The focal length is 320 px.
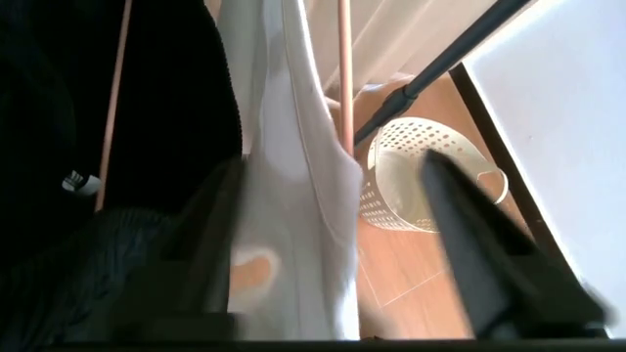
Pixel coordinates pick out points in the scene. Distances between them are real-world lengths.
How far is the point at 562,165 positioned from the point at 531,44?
476 millimetres

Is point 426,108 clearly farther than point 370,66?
Yes

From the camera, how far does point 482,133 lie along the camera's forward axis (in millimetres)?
1466

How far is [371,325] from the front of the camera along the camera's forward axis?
1.149m

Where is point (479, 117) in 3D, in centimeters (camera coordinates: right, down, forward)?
(78.7, -26.7, 145.2)

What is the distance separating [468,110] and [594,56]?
507mm

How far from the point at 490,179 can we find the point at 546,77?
0.478 m

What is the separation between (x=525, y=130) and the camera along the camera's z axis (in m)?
1.298

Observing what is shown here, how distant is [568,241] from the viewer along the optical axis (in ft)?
4.161

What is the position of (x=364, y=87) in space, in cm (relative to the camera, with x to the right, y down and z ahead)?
(23.6, -37.6, 135.2)

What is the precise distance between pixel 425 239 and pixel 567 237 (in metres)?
0.571

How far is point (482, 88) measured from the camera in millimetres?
1405

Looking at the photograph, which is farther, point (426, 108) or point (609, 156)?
point (426, 108)

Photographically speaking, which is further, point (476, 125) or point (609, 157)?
point (476, 125)

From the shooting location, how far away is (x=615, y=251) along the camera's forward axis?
1.127 metres

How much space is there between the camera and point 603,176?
1.094 meters

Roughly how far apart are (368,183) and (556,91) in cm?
80.6

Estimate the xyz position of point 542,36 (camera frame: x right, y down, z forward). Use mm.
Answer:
(831, -495, 1116)

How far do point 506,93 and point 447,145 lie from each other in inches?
18.15

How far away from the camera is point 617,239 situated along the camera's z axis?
1.111m

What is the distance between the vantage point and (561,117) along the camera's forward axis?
1162mm
